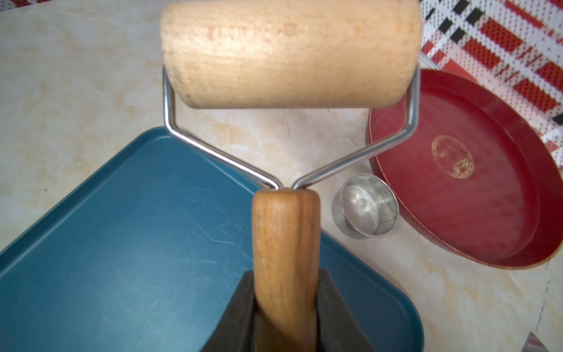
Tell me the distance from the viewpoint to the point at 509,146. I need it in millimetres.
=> 341 millimeters.
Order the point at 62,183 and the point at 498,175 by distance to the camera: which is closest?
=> The point at 62,183.
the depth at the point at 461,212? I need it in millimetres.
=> 279 millimeters.
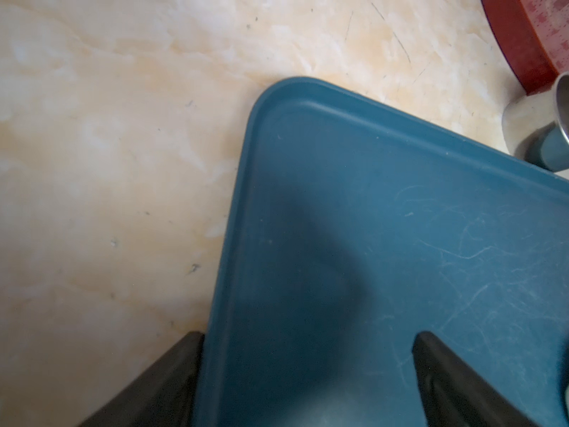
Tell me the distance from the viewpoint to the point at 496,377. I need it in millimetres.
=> 129 millimeters.
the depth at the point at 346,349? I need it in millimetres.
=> 111 millimeters.
